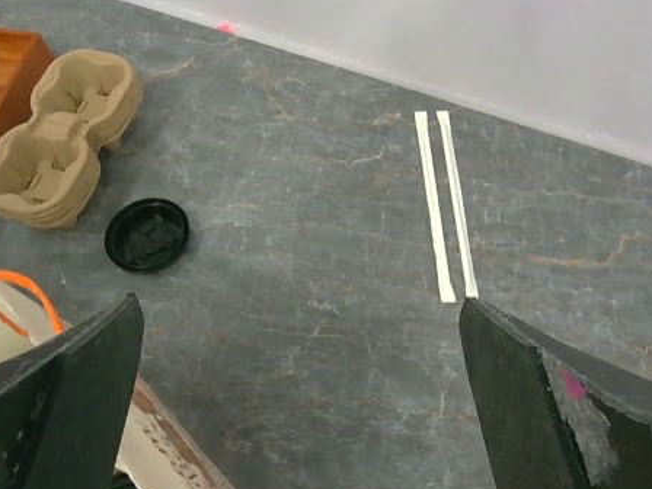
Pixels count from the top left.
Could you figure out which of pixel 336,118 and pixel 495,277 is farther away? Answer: pixel 336,118
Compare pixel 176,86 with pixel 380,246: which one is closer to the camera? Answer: pixel 380,246
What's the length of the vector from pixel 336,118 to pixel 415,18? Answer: ~14.3 cm
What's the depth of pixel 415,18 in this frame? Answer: Roughly 62.5 cm from the viewpoint.
